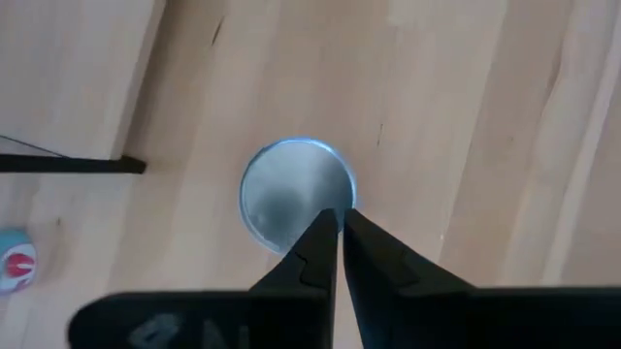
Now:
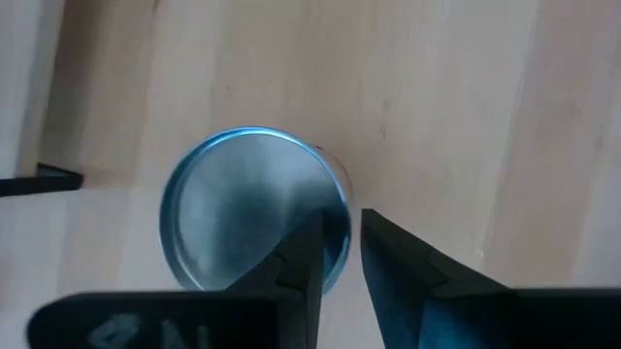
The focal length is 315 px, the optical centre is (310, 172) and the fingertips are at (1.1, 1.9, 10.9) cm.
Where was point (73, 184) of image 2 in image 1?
[140, 169]
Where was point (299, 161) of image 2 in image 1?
[329, 164]
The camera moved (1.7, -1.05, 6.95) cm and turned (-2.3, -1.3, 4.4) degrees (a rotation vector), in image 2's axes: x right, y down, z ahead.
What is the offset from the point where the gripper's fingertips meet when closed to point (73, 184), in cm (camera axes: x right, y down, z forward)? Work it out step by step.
In image 1: (140, 169)
Lens distortion: small
Corrected for the turn = (140, 169) rotated by (2.3, 1.3, -4.4) degrees = (149, 169)
Disparity in x = 149 - 73 = 76 px
Pixels from centre = 149 - 310 = -161 px
Depth = (focal length · move right - pixels from centre · move ahead) / disparity = (315 · 1.7 - (-161) · 6.95) / 76 = (535.5 - (-1118.95)) / 76 = 1654.45 / 76 = 21.8 cm
Right of the camera ≈ -16.6 cm
Down from the camera ≈ 0.9 cm
From the fingertips = (right, down, depth) - fingertips = (-16.6, 0.9, 21.8) - (1.1, 1.9, 10.9) = (-17.7, -1.0, 10.9) cm
Is that point where the fingertips would close? no
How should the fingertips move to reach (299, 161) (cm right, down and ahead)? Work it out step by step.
In image 1: (329, 164)
Lens distortion: small
Corrected for the turn = (329, 164) rotated by (2.3, 1.3, -4.4) degrees = (335, 150)
Disparity in x = 335 - 299 = 36 px
Pixels from centre = 335 - 310 = 25 px
Depth = (focal length · move right - pixels from centre · move ahead) / disparity = (315 · 1.7 - 25 · 6.95) / 36 = (535.5 - 173.75) / 36 = 361.75 / 36 = 10.0 cm
Right of the camera = (x - centre x) · depth / focal length = (299 - 310) · 10.0 / 315 = -0.3 cm
Down from the camera = (y - centre y) · depth / focal length = (161 - 172) · 10.0 / 315 = -0.3 cm
From the fingertips = (right, down, depth) - fingertips = (-0.3, -0.3, 10.0) - (1.1, 1.9, 10.9) = (-1.4, -2.2, -0.9) cm
Is that point where the fingertips would close? no
